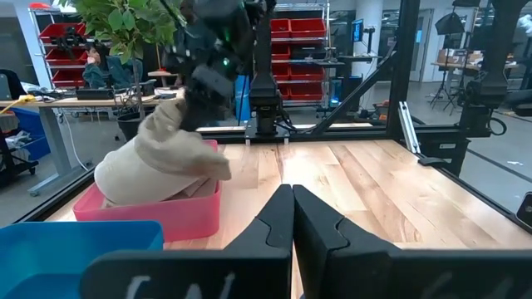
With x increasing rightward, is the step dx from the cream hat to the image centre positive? Yes
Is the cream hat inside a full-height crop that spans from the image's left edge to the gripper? Yes
